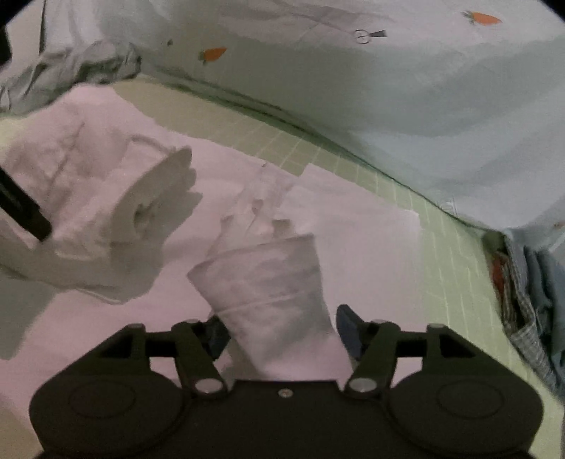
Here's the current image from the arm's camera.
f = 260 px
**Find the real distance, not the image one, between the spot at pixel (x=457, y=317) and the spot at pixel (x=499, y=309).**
approximately 12.6 cm

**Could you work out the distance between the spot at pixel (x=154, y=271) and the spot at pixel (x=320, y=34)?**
approximately 39.7 cm

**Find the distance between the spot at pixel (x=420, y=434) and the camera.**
approximately 3.6 cm

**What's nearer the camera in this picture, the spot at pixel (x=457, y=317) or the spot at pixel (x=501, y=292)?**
the spot at pixel (x=457, y=317)

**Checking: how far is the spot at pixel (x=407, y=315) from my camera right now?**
approximately 25.3 cm

